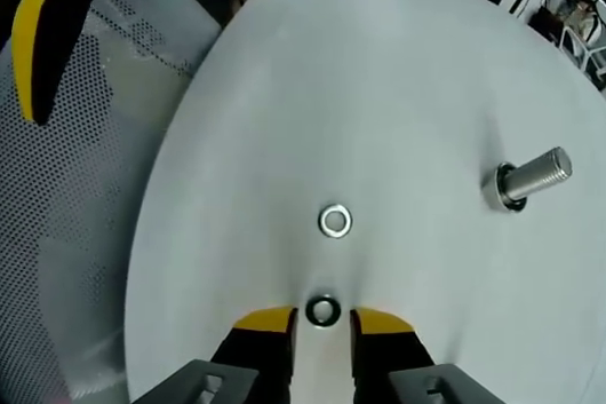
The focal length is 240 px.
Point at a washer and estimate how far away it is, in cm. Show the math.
Pixel: (321, 311)
Endpoints: (305, 311), (340, 311)
Span in pixels = 340 − 305 = 35 px
Physical span ≈ 1.9 cm
Depth = focal length × physical span / span in pixels = 240 × 1.9 / 35 = 13.0 cm
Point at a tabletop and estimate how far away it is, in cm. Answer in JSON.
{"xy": [420, 74], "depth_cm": 16.0}
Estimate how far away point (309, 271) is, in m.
0.13
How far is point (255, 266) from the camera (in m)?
0.13
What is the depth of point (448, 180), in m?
0.14
